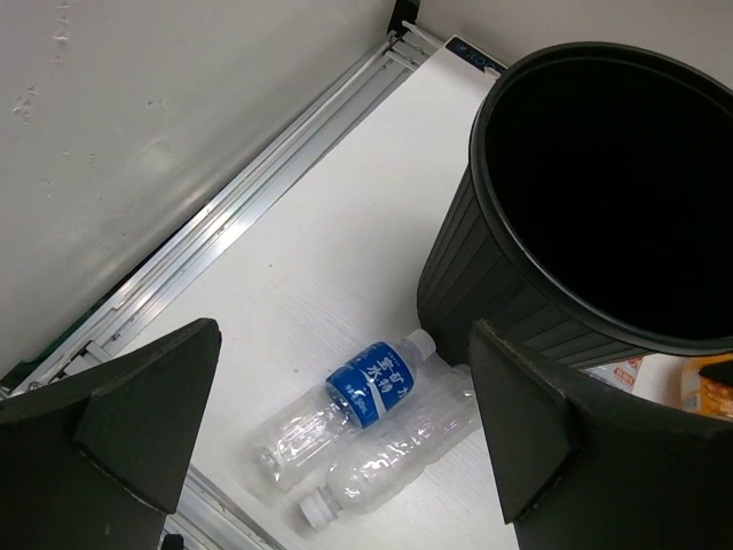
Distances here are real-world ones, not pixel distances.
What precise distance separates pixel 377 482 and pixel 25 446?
38.7 cm

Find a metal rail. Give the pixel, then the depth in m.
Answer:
(230, 217), 0.555 m

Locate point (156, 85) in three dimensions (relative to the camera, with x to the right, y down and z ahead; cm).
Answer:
(-17.8, -17.1, 39.2)

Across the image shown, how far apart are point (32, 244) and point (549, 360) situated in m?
0.438

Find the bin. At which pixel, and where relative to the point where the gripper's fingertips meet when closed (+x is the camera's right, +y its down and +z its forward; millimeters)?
(481, 287), offset (95, -11, 177)

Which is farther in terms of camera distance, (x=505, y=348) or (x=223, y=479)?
(x=223, y=479)

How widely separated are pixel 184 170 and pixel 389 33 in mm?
431

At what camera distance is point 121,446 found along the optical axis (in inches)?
3.61

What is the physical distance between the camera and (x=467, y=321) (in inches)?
15.07

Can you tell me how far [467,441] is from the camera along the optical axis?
18.71 inches

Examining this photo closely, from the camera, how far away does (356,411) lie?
0.415 m

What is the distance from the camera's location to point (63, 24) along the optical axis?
0.962 feet

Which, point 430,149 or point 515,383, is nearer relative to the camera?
point 515,383

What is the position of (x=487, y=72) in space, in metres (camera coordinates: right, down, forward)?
(0.199, -0.317, 0.685)

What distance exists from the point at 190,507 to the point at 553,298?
14.82 inches

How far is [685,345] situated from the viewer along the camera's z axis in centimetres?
24.5

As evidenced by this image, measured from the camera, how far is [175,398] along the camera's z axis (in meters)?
0.117

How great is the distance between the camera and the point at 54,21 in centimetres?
28.7

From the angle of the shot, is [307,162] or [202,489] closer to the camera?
[202,489]
